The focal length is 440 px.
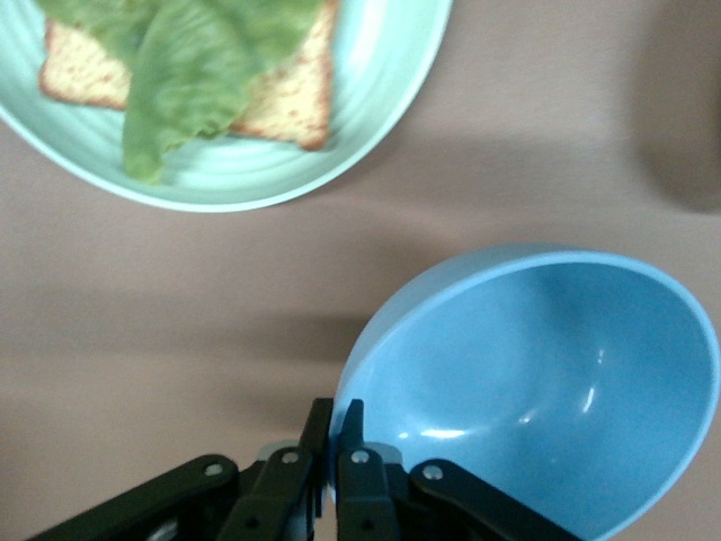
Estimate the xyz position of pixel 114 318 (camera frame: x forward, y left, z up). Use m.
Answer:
(0.230, 0.133, -0.023)

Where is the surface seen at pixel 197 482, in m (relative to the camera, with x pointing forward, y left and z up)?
(0.105, 0.040, -0.050)

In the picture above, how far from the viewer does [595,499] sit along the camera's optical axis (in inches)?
6.82

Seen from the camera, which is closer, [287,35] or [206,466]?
[206,466]

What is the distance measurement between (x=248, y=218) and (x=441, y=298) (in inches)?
5.14

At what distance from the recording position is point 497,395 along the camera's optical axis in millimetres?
196

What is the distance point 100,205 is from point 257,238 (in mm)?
77

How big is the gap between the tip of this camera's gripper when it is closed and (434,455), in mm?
55

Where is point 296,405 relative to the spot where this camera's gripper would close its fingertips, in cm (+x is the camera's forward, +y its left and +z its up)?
(9.1, 2.9, -1.4)

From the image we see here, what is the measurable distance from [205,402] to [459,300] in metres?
0.161

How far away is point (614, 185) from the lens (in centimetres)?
22.6

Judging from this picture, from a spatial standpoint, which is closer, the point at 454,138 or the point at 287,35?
the point at 287,35

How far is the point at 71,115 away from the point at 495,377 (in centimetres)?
21.6

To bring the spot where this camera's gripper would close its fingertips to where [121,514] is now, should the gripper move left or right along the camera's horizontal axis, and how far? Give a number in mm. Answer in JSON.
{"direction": "left", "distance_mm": 42}

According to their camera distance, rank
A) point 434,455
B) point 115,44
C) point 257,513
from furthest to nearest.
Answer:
point 434,455
point 115,44
point 257,513

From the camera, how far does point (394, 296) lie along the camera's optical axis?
148 mm

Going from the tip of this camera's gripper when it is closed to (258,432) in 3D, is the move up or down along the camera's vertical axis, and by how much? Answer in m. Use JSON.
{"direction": "down", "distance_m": 0.031}

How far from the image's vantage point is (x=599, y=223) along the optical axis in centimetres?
23.3

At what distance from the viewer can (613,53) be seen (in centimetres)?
20.6

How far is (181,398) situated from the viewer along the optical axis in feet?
0.814

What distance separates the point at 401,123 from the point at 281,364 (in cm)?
14.4

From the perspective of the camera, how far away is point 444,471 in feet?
0.360

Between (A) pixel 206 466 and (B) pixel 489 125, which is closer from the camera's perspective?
(A) pixel 206 466

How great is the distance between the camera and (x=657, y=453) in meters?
0.162

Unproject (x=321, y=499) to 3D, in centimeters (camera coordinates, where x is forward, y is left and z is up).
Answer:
(13.3, 1.3, -6.9)

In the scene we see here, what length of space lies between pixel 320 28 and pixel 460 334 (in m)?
0.136

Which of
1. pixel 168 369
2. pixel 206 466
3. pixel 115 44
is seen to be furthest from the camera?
pixel 168 369
